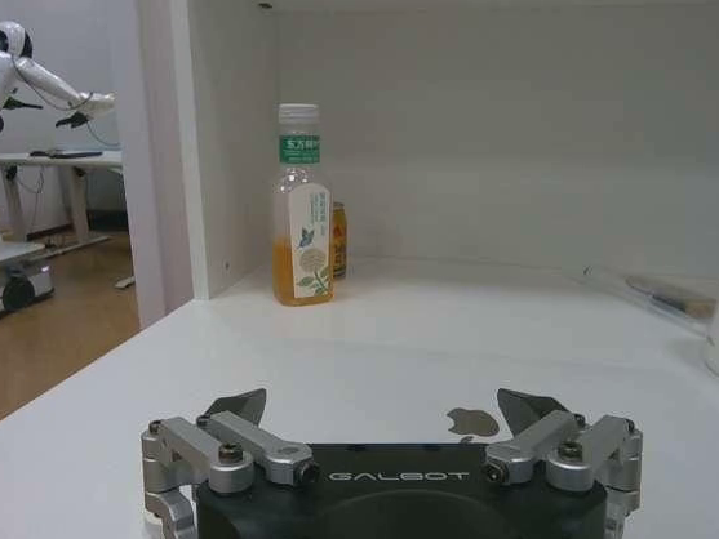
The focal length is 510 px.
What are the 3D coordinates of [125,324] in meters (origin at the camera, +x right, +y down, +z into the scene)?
(-1.133, 0.267, 2.439)

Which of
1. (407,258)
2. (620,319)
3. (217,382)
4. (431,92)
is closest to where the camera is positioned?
(217,382)

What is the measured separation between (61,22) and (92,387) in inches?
197.08

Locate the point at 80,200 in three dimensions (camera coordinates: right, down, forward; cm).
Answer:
(-209.0, -51.7, 378.4)

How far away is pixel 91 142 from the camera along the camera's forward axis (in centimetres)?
380.0

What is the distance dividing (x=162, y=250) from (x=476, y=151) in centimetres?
51.2

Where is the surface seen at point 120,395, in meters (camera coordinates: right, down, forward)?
(-0.168, 0.089, 0.353)

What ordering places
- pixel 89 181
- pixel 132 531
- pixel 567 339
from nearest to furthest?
pixel 132 531
pixel 567 339
pixel 89 181

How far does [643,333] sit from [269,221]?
473 millimetres

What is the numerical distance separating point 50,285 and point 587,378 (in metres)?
3.098

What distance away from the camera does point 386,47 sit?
671 millimetres

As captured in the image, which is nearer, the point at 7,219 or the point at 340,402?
the point at 340,402

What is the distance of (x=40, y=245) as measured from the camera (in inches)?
108.36

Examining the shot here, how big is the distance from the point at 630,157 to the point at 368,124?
0.342m

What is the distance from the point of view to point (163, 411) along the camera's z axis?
334 mm

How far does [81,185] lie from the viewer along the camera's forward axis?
3780mm

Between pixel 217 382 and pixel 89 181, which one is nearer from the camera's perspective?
pixel 217 382

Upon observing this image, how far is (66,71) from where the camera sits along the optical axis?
4.283m

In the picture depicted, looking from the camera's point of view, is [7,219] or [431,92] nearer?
[431,92]

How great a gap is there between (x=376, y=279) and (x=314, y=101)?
26.8 centimetres

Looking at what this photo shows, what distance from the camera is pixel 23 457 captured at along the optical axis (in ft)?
0.931

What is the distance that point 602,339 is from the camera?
0.471m

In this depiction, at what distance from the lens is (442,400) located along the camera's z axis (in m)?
0.343
